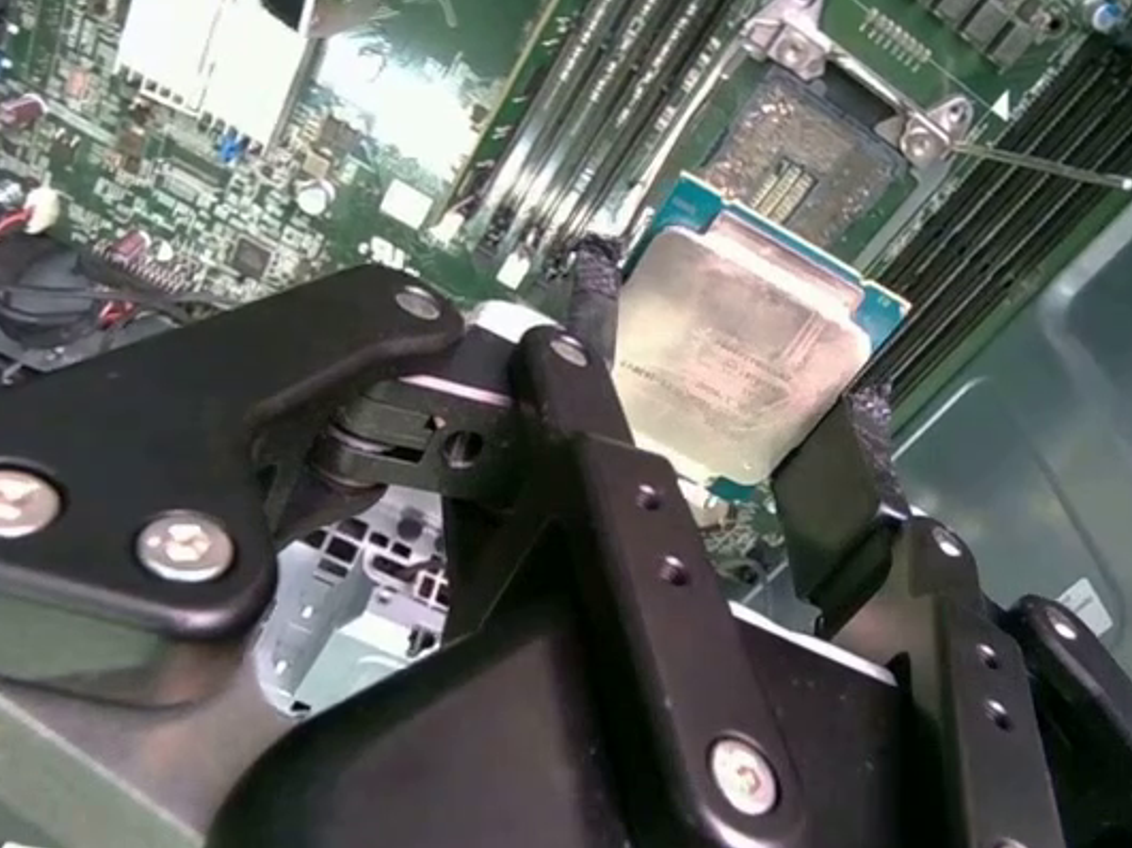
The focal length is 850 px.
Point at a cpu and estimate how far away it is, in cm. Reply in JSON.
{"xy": [749, 346], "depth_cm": 14.1}
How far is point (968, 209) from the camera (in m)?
0.26
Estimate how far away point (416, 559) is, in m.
0.35
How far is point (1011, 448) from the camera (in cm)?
25.6
